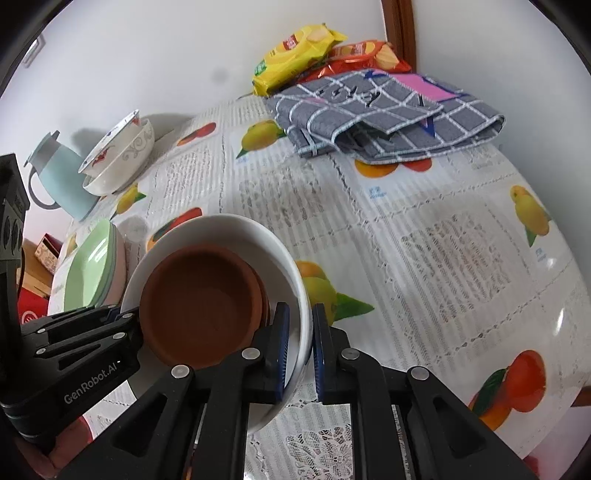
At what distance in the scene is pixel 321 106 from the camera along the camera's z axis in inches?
7.28

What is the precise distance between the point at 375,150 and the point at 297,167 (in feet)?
0.269

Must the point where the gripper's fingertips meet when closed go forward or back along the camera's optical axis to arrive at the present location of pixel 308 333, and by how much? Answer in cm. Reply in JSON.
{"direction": "back", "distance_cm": 4.6}

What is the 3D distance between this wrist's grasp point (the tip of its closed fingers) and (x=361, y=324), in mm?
45

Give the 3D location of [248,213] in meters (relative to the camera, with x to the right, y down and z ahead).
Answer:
(-0.049, -0.037, 0.213)

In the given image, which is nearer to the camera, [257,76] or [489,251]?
[489,251]

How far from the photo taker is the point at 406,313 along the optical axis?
5.52 inches

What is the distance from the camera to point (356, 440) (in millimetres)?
44

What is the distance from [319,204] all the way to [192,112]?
1.449 feet

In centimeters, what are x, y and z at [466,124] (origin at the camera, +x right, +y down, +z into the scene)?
(18.8, -14.4, 17.6)

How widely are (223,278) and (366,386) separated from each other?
0.094 meters

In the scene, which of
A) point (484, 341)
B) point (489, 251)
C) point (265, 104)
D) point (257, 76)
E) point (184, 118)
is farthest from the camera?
point (184, 118)

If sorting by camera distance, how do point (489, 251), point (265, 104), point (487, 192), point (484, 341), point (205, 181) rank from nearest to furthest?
point (484, 341) < point (489, 251) < point (487, 192) < point (205, 181) < point (265, 104)

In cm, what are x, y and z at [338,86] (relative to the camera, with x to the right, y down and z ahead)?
(5.0, -21.5, 23.5)

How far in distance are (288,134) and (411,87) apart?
182mm

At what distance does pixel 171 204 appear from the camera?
256 mm

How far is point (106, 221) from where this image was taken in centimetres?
21.9

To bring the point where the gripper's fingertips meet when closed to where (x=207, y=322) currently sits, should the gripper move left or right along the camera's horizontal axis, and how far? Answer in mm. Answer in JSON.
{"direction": "left", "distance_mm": 53}

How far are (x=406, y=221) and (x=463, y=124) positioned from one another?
15.4cm

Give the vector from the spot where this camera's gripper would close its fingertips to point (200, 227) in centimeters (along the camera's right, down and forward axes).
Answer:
(-6.2, -5.2, 0.0)

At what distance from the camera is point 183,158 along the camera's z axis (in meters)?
0.307

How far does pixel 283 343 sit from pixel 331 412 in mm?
81

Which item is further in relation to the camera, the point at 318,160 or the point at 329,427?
the point at 318,160

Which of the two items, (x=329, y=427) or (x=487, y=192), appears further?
(x=487, y=192)

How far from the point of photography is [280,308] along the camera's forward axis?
0.107 m

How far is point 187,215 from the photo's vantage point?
234 mm

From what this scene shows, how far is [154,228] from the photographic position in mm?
243
